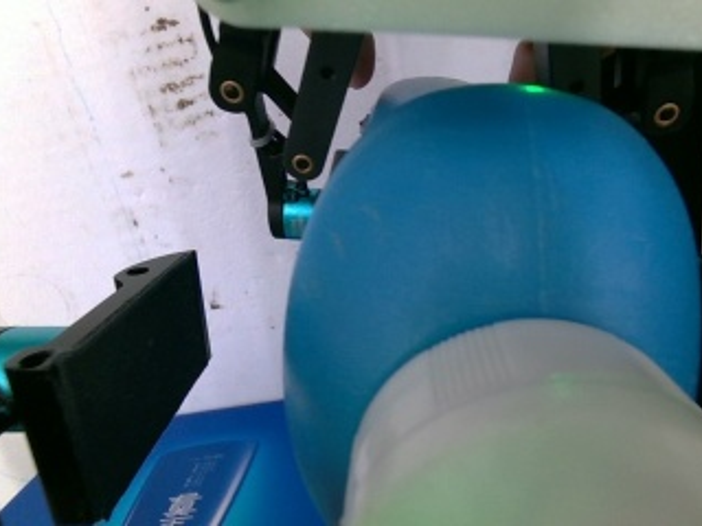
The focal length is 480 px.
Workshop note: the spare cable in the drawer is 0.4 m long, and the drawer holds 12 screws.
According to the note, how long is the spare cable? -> The spare cable is 0.4 m long.
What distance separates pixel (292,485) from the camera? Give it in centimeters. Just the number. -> 27
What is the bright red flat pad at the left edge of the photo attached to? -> The pad is black, not red; it's attached to a teal part.
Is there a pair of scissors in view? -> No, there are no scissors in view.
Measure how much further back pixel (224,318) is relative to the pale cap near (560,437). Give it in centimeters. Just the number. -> 30
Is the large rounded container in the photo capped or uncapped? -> Capped
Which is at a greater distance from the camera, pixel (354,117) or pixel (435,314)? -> pixel (354,117)
